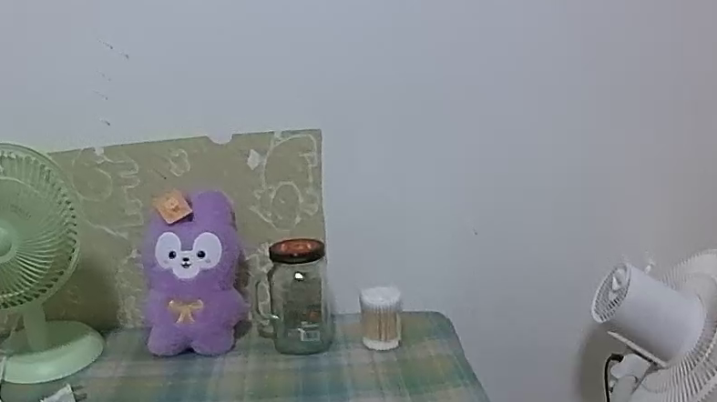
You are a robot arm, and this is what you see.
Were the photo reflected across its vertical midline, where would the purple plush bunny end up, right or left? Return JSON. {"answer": "right"}
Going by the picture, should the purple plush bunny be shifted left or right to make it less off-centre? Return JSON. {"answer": "right"}
